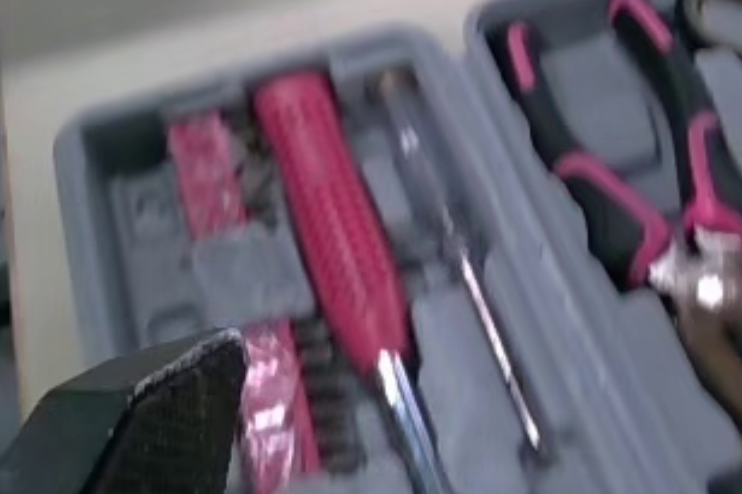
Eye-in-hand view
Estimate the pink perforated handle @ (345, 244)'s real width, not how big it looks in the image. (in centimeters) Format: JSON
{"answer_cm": 2.1}
